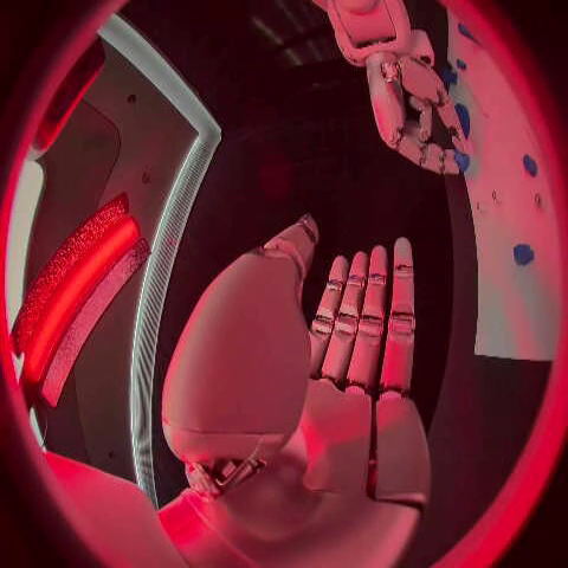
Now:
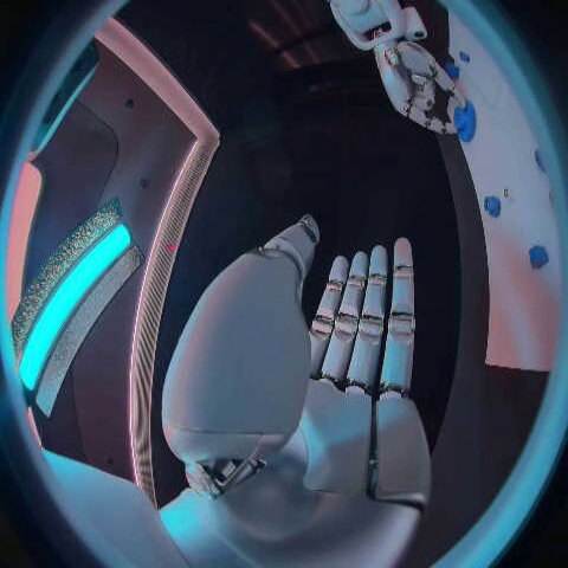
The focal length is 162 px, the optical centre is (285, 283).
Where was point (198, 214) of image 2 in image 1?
[199, 211]
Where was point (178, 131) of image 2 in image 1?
[179, 127]
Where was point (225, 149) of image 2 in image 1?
[226, 146]
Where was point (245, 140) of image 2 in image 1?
[246, 137]
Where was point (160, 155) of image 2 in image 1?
[161, 151]
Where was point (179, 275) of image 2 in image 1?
[180, 270]
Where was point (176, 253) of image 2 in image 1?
[177, 249]
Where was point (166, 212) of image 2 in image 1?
[167, 208]
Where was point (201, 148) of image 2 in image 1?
[203, 144]
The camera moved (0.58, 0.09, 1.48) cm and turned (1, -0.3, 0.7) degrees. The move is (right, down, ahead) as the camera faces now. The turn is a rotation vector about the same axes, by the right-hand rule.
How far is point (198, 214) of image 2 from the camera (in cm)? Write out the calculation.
In image 1: (199, 211)
Lens distortion: too large to triangulate
Depth ≈ 117.7 cm
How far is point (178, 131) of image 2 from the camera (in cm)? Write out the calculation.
In image 1: (179, 127)
Lens distortion: too large to triangulate
Depth ≈ 109.3 cm
